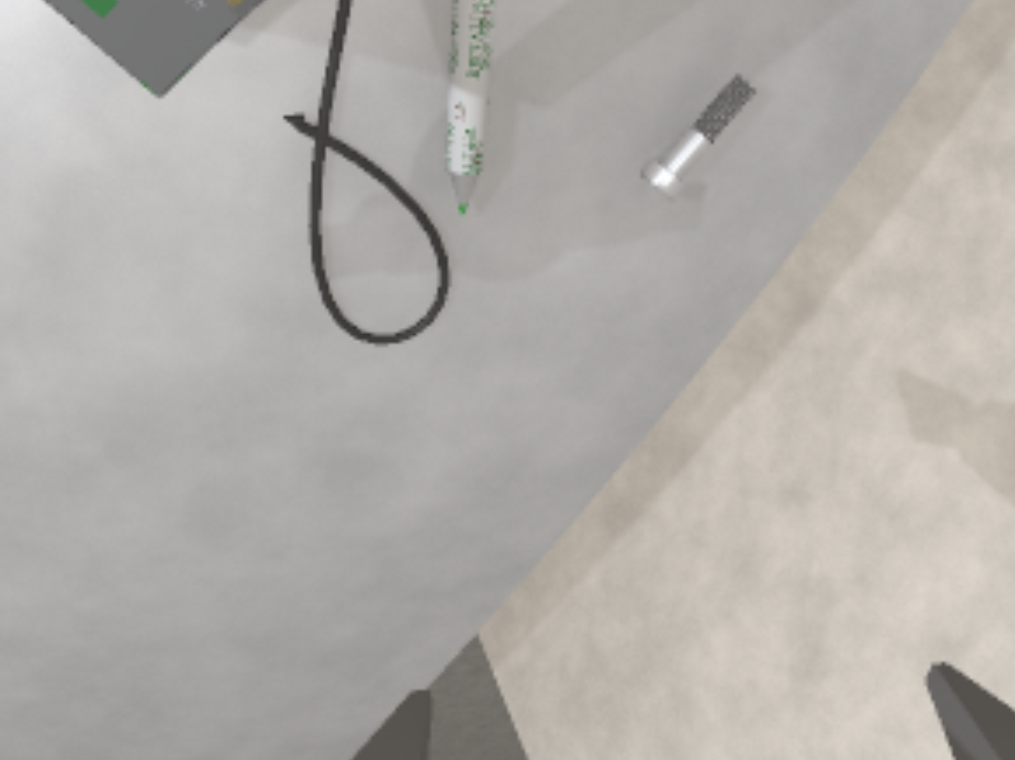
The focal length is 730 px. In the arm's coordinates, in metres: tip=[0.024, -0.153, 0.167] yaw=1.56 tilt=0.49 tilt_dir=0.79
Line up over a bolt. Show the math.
Bolt: at (698, 138)
Going straight down, the gripper lands at: (388, 150)
Error right in the picture ≈ 0.122 m
Error up in the picture ≈ -0.009 m
Picture right, in the arm's axes = (cos(yaw), sin(yaw)) = (cos(1.56), sin(1.56)) = (0.011, 1.000)
Picture up, in the arm's axes = (-sin(yaw), cos(yaw)) = (-1.000, 0.011)
Move = error right × picture right + error up × picture up = 0.122 × (0.011, 1.000) + (-0.009) × (-1.000, 0.011) = (0.010, 0.122) m
Goal = tip + move = (0.024, -0.153) + (0.010, 0.122) = (0.034, -0.031) m
Length of the move = √(0.010² + 0.122²) = 0.122 m
Lined up before the move (within 0.02 m)? 0.122 ≥ 0.02, so no
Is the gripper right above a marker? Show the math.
Marker: at (470, 64)
Going straight down, the gripper lands at: (388, 150)
Error right in the picture ≈ 0.028 m
Error up in the picture ≈ 0.032 m
Picture right, in the arm's axes = (cos(yaw), sin(yaw)) = (cos(1.56), sin(1.56)) = (0.011, 1.000)
Picture up, in the arm's axes = (-sin(yaw), cos(yaw)) = (-1.000, 0.011)
Move = error right × picture right + error up × picture up = 0.028 × (0.011, 1.000) + 0.032 × (-1.000, 0.011) = (-0.032, 0.028) m
Goal = tip + move = (0.024, -0.153) + (-0.032, 0.028) = (-0.008, -0.125) m
Length of the move = √((-0.032)² + 0.028²) = 0.043 m
Lined up (within 0.02 m)? 0.043 ≥ 0.02, so no
